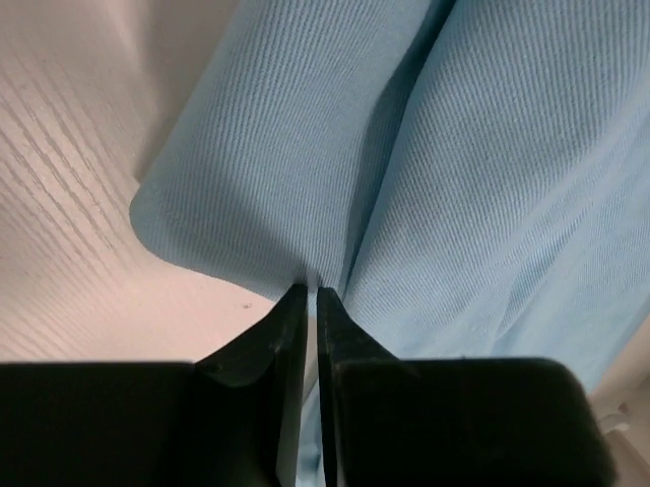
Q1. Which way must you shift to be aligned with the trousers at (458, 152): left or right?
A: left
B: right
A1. B

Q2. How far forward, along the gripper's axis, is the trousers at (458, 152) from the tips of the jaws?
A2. 1.7 cm.

